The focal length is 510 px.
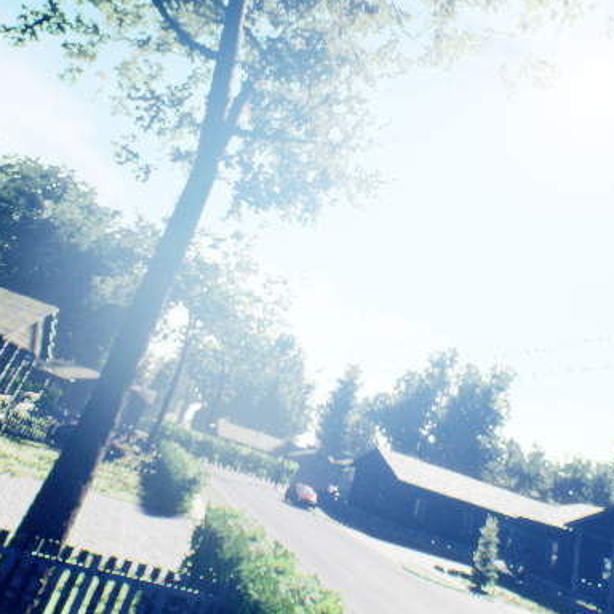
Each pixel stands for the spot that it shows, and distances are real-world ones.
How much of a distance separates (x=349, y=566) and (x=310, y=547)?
2.67m

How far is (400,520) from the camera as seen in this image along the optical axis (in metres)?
45.9

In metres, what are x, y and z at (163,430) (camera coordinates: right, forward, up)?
(-17.74, 73.06, -15.20)

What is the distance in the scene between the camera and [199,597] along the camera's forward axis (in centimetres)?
947

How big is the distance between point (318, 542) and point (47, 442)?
56.5ft

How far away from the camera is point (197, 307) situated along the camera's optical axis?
51007 millimetres

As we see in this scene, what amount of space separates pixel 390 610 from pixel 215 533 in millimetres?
8682

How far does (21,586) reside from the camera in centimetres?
912

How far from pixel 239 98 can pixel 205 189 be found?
10.3ft

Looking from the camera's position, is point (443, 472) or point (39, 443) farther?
point (443, 472)

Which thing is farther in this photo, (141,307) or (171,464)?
(171,464)

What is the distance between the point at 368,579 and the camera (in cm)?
2259

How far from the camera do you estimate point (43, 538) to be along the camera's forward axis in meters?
9.09

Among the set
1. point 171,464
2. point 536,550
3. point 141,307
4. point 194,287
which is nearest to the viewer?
point 141,307

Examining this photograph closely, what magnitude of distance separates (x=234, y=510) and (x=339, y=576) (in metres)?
8.78

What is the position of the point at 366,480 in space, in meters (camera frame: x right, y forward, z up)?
(6.34, 52.54, -16.36)

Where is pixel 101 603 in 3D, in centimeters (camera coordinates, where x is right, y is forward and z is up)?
(-370, 1126, -541)

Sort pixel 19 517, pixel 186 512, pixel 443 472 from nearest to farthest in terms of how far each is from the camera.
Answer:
pixel 19 517 → pixel 186 512 → pixel 443 472

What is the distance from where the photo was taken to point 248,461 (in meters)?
72.9

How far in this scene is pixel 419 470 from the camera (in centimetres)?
4932

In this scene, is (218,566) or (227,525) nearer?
(218,566)

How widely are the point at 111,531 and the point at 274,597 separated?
11431 mm

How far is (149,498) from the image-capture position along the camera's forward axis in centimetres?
2655
